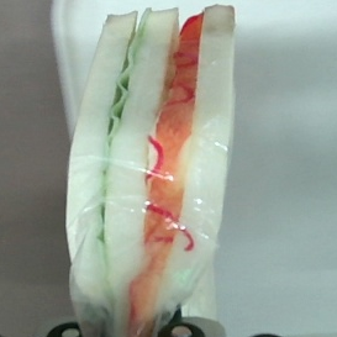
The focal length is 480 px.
Q1. Which would the camera see as farther away: the point at (189, 200) or the point at (225, 235)?
A: the point at (189, 200)
B: the point at (225, 235)
A1. B: the point at (225, 235)

Q2. Along the viewing direction, how far away is the point at (322, 173)?
A: 1.286 m
B: 0.280 m
C: 0.774 m
D: 0.465 m
A2. B: 0.280 m

Q3. Give the depth of the point at (21, 137) relative to the camera.
A: 0.149 m
B: 0.277 m
A3. B: 0.277 m

Q4. I'd like to know the distance between the point at (168, 296) and the point at (189, 200).
A: 0.006 m
B: 0.012 m
C: 0.025 m
D: 0.052 m
A4. C: 0.025 m

